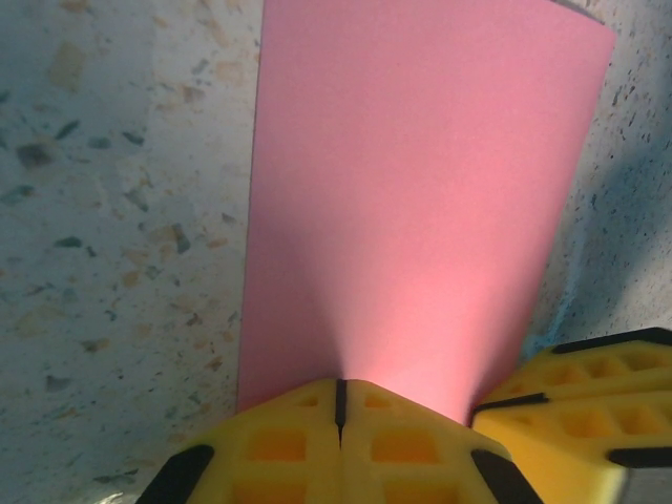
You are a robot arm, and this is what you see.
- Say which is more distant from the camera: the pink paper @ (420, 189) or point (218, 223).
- the pink paper @ (420, 189)
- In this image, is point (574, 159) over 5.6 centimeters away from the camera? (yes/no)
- yes
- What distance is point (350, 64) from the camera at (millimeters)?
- ~69 millimeters
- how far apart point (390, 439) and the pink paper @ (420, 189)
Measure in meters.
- ~0.051 meters
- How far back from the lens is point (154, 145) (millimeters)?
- ~57 millimeters
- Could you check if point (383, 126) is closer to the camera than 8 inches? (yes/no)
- yes
